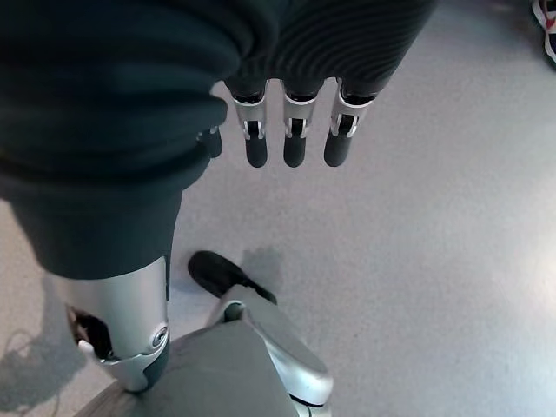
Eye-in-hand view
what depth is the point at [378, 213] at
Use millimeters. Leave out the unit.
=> 623
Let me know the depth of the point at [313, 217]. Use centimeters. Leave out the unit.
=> 61.2
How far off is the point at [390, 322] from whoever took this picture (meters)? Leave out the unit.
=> 0.582
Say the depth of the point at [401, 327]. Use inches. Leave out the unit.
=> 22.9
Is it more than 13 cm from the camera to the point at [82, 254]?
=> No.
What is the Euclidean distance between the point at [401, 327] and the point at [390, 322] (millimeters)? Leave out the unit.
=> 26
